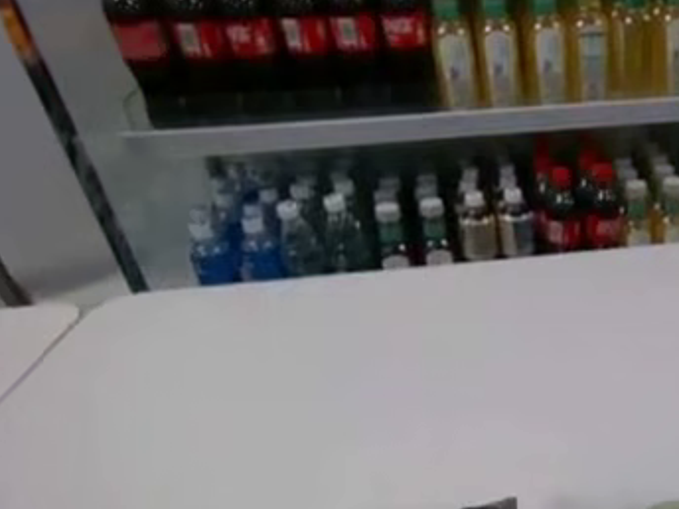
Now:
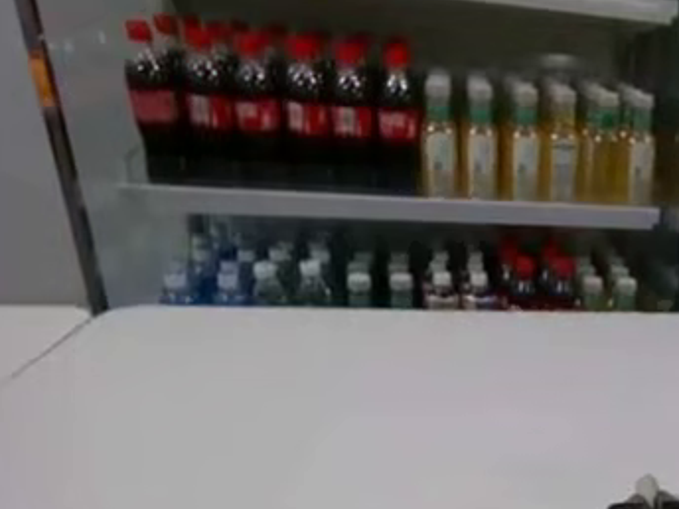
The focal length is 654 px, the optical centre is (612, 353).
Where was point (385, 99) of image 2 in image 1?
[387, 2]
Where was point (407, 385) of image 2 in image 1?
[443, 371]
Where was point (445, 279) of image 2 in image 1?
[477, 199]
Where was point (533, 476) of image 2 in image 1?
[608, 488]
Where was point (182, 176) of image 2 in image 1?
[186, 117]
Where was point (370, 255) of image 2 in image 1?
[395, 181]
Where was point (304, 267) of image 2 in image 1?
[329, 202]
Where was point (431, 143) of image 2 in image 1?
[443, 47]
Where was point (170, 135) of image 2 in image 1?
[164, 71]
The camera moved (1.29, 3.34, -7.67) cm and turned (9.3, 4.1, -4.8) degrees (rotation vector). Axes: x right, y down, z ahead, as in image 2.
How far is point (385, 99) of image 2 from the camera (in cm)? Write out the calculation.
Same point in image 1: (387, 2)
Lens distortion: small
With the camera's turn undone = (387, 2) rotated by (-9.3, -4.1, 4.8) degrees = (376, 104)
Parallax in x = 376 - 385 = -9 px, too small to triangulate
Estimated depth: about 107.5 cm
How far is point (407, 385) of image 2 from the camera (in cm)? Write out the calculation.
Same point in image 1: (443, 371)
Lens distortion: small
With the camera's turn undone = (443, 371) rotated by (-9.3, -4.1, 4.8) degrees = (383, 463)
Parallax in y = 463 - 385 = 78 px
Pixels from centre = 463 - 353 = 110 px
Depth = (focal length * move down - pixels from centre * move ahead) / parallax = (654 * 3.34 - 110 * (-7.67)) / 78 = (2184.36 - (-843.7)) / 78 = 3028.06 / 78 = 38.8 cm
